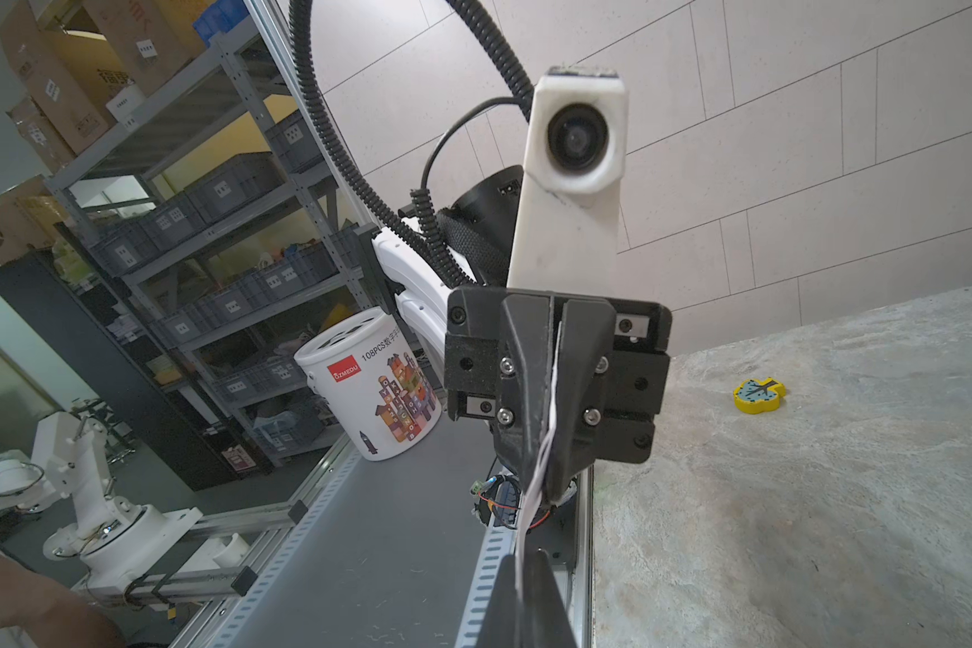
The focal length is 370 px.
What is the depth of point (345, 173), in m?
0.195
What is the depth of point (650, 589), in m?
0.345
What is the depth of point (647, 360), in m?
0.176
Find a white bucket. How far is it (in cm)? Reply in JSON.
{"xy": [359, 364], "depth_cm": 63.7}
